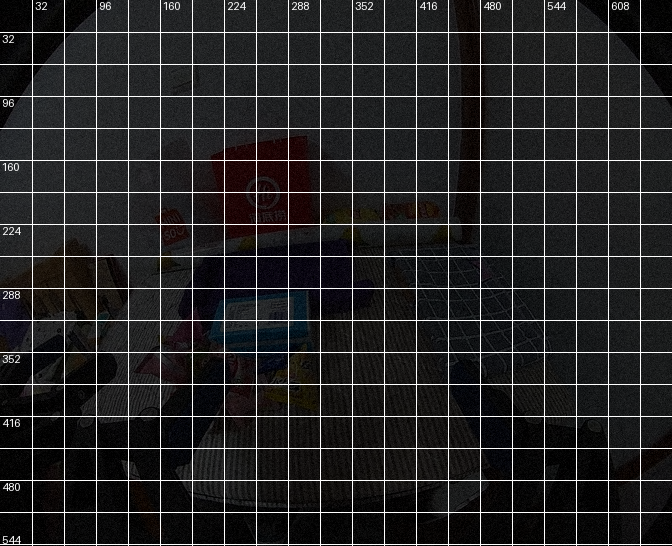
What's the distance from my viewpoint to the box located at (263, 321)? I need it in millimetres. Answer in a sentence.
In camera coordinates, the box located at (263, 321) has a depth of 365 mm.
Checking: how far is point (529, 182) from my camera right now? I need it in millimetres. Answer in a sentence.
The estimated depth of point (529, 182) from the camera is 453 mm.
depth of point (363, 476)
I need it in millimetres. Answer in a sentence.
The range from the camera to point (363, 476) is 238 mm.
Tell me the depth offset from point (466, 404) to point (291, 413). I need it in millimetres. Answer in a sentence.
Taking point (466, 404) as the reference, point (291, 413) is farther away by 215 mm.
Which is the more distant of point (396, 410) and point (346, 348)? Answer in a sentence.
Between point (396, 410) and point (346, 348), the object deeper in the scene is point (346, 348).
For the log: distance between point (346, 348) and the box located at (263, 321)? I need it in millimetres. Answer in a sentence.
Going straight from point (346, 348) to the box located at (263, 321) covers 134 mm.
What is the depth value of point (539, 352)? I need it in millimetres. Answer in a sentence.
The estimated depth of point (539, 352) from the camera is 325 mm.
